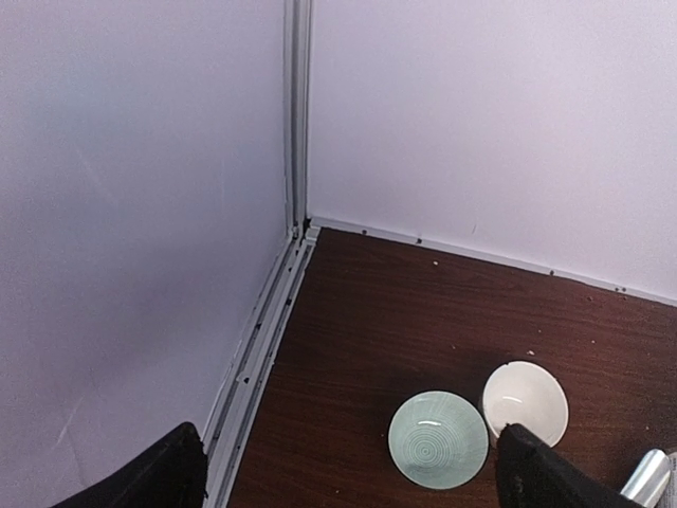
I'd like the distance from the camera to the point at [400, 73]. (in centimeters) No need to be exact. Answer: 44
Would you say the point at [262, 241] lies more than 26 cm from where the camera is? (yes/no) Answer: Yes.
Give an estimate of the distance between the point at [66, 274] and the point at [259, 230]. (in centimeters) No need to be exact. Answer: 34
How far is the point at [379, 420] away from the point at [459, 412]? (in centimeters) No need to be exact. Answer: 10
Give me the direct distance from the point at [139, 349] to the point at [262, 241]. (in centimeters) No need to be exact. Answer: 29
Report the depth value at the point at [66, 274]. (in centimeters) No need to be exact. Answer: 16
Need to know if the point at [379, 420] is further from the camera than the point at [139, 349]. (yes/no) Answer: Yes.
